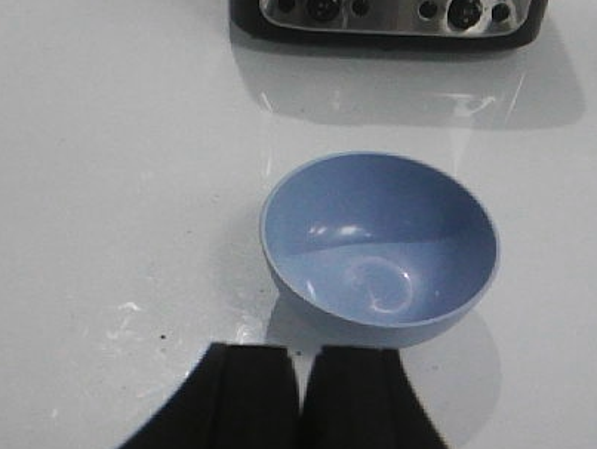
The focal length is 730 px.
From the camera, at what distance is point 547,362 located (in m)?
0.418

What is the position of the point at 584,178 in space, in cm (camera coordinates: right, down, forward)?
(20.6, -3.3, 52.8)

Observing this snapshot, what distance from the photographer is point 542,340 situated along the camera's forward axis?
1.407 feet

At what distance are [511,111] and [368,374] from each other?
51.0cm

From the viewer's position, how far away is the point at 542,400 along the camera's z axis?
1.315 feet

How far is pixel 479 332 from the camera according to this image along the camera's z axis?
43.0cm

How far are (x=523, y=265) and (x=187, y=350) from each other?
0.719 feet

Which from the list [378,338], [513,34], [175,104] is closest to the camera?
[378,338]

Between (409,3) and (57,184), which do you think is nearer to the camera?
(57,184)

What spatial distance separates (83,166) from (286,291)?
0.208m

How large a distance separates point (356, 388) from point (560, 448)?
12.67 inches

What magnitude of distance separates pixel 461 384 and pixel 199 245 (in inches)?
7.18

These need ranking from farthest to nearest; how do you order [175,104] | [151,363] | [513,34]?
[513,34], [175,104], [151,363]

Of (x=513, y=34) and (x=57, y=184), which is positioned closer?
(x=57, y=184)

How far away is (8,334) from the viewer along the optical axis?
41.3cm

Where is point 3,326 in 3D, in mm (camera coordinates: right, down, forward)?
(-167, 58, 416)

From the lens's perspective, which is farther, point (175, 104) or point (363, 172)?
point (175, 104)

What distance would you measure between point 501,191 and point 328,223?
138 mm

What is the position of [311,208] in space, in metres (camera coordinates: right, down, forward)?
(0.008, -0.010, 0.450)

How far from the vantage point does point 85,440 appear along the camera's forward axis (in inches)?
14.62

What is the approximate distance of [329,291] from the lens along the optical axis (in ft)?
1.429

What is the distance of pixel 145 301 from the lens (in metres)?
0.433

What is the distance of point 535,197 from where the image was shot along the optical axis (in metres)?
0.512
